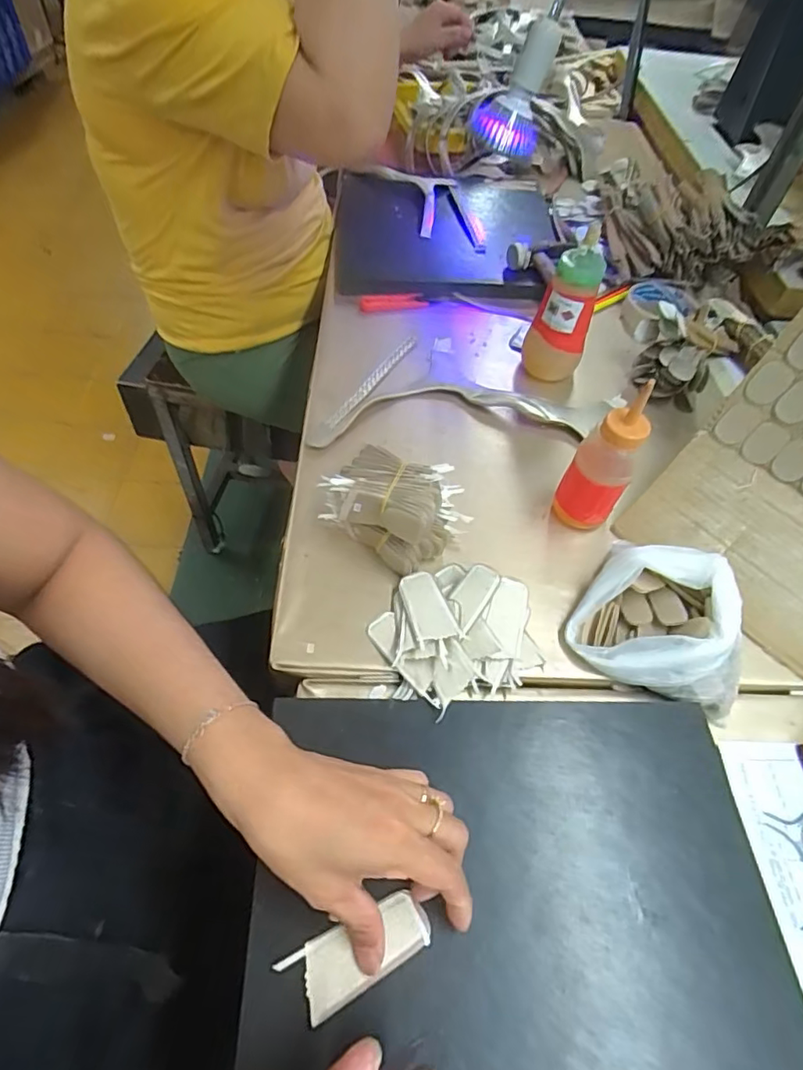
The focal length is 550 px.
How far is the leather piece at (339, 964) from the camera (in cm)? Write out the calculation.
Edges: (305, 994), (425, 911)
Actual span: about 7.9 cm
Apparent span = sqrt((425 - 305)^2 + (994 - 911)^2) = 146 px
Depth = focal length * actual span / apparent span = 550 * 7.9 / 146 = 29.8 cm
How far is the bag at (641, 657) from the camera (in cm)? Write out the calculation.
Edges: (561, 632), (742, 631)
Actual span: about 14.1 cm
Apparent span = sqrt((742 - 561)^2 + (632 - 631)^2) = 181 px
Depth = focal length * actual span / apparent span = 550 * 14.1 / 181 = 42.8 cm
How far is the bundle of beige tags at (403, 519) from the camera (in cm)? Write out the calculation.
Edges: (323, 477), (439, 560)
Actual span: about 12.0 cm
Apparent span = sqrt((439 - 323)^2 + (560 - 477)^2) = 143 px
Depth = focal length * actual span / apparent span = 550 * 12.0 / 143 = 46.2 cm
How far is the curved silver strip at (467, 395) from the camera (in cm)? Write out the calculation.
Edges: (345, 416), (621, 405)
Actual span: about 28.7 cm
Apparent span = sqrt((621 - 345)^2 + (416 - 405)^2) = 276 px
Depth = focal length * actual span / apparent span = 550 * 28.7 / 276 = 57.2 cm
